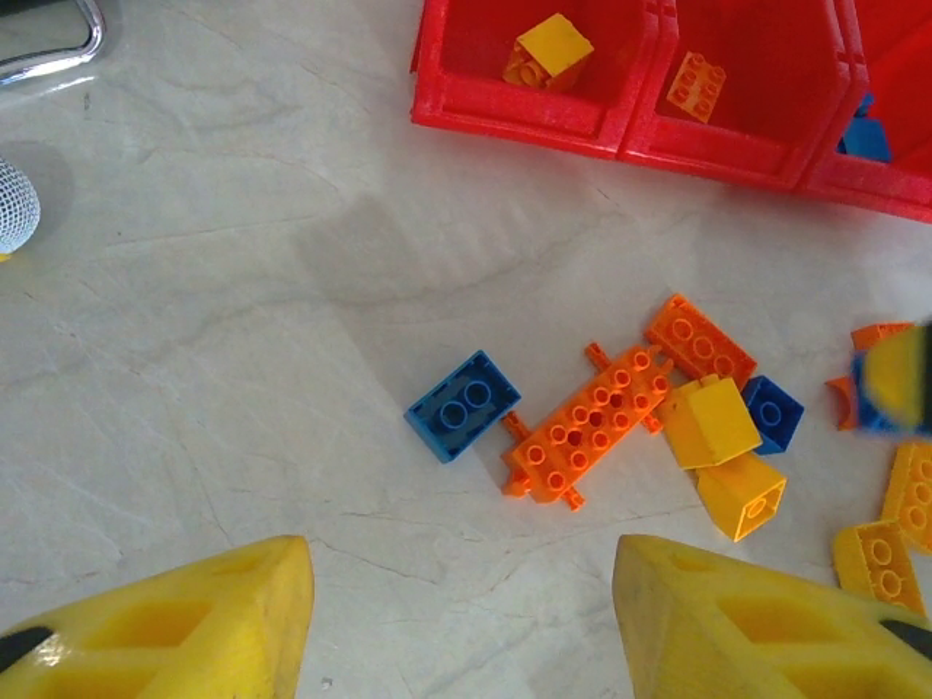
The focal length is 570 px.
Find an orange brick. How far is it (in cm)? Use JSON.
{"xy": [696, 85], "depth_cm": 36.9}
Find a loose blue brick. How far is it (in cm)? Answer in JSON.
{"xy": [463, 405], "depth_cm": 27.9}
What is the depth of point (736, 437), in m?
0.295
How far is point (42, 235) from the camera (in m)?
0.270
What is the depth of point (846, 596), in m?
0.069
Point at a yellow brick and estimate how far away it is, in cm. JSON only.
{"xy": [551, 50], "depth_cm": 33.1}
